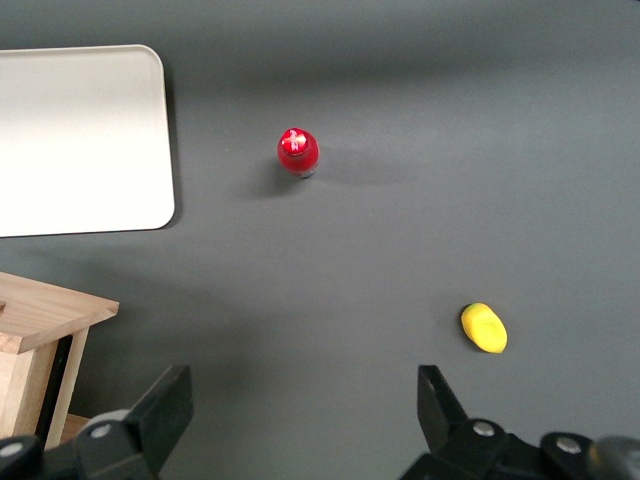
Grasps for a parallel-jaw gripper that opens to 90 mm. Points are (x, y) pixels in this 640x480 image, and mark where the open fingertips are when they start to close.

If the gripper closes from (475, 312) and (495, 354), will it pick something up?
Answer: No

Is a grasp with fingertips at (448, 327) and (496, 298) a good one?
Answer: Yes

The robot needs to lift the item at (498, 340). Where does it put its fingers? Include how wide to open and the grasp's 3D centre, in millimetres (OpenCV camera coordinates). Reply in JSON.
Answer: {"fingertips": [[460, 338], [499, 315]], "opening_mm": 71, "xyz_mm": [248, 138, 611]}

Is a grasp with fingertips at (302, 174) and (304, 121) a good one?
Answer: Yes

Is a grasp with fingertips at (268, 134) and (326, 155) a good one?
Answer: Yes

